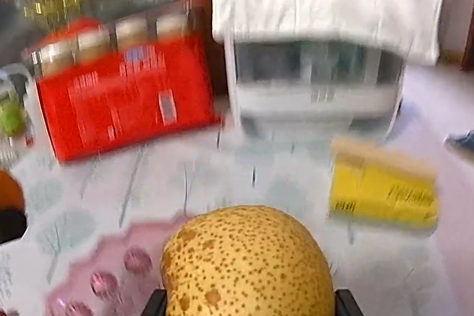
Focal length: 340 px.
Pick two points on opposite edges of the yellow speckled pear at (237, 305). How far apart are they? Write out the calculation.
Physical span: about 5.3 cm
Edges: (166, 311), (333, 298)
Span in pixels = sqrt((333 - 166)^2 + (311 - 298)^2) = 168 px
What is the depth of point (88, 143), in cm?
50.6
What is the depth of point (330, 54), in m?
0.413
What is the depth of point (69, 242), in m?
0.416
